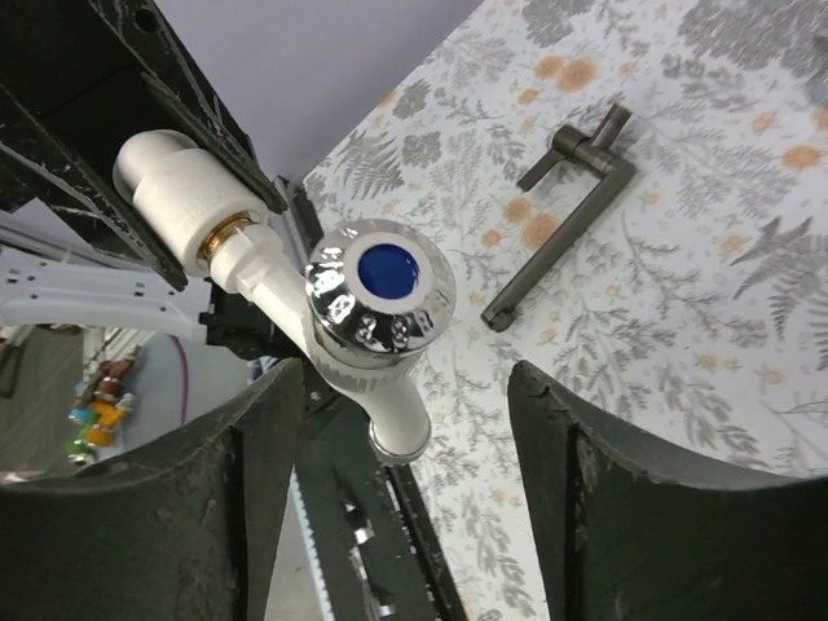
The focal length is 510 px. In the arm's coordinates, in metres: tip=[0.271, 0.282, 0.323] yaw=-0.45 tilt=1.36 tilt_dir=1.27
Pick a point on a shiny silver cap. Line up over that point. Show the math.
Shiny silver cap: pixel (381, 290)
Spot straight below the gripper: (404, 372)
Error right in the picture: about 0.016 m (as if seen from straight overhead; perspective puts the point's pixel left of the landing spot)
Error up in the picture: about 0.009 m
Picture right, in the arm's axes = (cos(yaw), sin(yaw)) = (cos(-0.45), sin(-0.45)) = (0.900, -0.435)
Picture up, in the arm's axes = (-sin(yaw), cos(yaw)) = (0.435, 0.900)
Move = error right * picture right + error up * picture up = 0.016 * (0.900, -0.435) + 0.009 * (0.435, 0.900) = (0.018, 0.001) m
Goal = tip + move = (0.271, 0.282) + (0.018, 0.001) = (0.289, 0.283) m
Length of the move = sqrt(0.018^2 + 0.001^2) = 0.018 m
Lined up before moving (within 0.02 m)? 0.018 < 0.02, so yes
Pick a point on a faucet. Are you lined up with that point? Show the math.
Faucet: pixel (582, 149)
Spot straight below the gripper: (404, 372)
Error right in the picture: about 0.013 m
Error up in the picture: about 0.286 m
Picture right, in the arm's axes = (cos(yaw), sin(yaw)) = (cos(-0.45), sin(-0.45)) = (0.900, -0.435)
Picture up, in the arm's axes = (-sin(yaw), cos(yaw)) = (0.435, 0.900)
Move = error right * picture right + error up * picture up = 0.013 * (0.900, -0.435) + 0.286 * (0.435, 0.900) = (0.136, 0.252) m
Goal = tip + move = (0.271, 0.282) + (0.136, 0.252) = (0.407, 0.534) m
Length of the move = sqrt(0.136^2 + 0.252^2) = 0.286 m
Lined up (within 0.02 m)? 0.286 >= 0.02, so no
